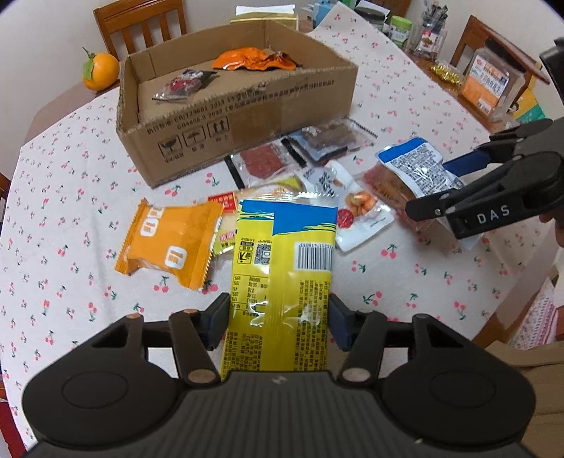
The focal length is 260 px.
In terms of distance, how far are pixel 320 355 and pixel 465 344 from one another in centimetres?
8.5

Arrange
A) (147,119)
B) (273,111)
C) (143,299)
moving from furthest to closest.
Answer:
1. (147,119)
2. (273,111)
3. (143,299)

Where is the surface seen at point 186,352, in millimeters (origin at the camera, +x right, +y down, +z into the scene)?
(-28, 35, 70)

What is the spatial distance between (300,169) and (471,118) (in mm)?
343

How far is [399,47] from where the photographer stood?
0.448 metres

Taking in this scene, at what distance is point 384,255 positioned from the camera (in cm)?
21.7

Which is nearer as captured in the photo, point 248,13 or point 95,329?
point 95,329

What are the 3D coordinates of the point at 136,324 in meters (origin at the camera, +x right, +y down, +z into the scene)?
(-0.052, 0.032, 0.082)

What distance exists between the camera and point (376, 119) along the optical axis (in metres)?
0.302

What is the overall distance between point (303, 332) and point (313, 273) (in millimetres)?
34

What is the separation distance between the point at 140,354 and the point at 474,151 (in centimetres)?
28.0

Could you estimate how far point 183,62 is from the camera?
1.138 feet

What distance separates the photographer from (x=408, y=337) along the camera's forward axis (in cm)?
8.5

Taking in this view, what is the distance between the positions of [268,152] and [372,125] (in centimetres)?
14.1

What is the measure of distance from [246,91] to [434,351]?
9.06 inches

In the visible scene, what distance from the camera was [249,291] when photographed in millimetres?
148

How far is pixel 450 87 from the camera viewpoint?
0.377m

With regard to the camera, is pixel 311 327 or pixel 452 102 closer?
pixel 311 327

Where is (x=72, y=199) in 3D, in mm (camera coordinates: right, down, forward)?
(-254, -46, 247)

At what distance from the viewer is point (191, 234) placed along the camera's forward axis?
0.636 ft

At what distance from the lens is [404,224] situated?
0.231 meters

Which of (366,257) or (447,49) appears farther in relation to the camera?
(447,49)

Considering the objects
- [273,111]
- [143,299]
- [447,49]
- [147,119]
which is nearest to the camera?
[143,299]
